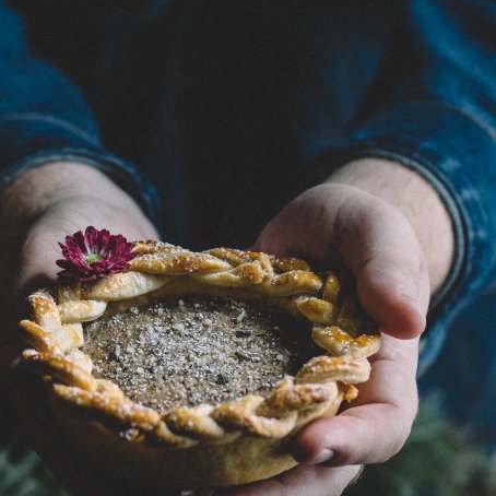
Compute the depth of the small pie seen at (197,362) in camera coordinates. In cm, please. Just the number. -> 34.7
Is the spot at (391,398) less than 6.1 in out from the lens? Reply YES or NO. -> NO
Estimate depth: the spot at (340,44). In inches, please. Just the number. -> 20.0
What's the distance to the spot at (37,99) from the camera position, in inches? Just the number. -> 20.0
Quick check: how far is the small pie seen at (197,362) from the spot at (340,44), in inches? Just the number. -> 9.4
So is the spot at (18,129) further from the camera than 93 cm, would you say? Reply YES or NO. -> NO
